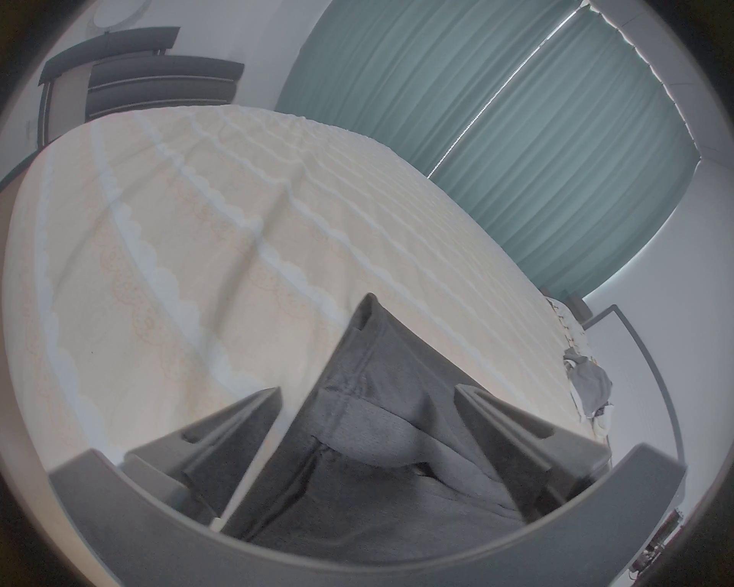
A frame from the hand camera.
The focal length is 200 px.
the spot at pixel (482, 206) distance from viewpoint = 128.3 centimetres
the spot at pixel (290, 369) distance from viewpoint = 10.5 centimetres
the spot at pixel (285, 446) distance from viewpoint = 7.8 centimetres
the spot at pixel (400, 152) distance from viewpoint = 132.3 centimetres
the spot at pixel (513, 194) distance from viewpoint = 114.4 centimetres
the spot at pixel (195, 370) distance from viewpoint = 7.5 centimetres
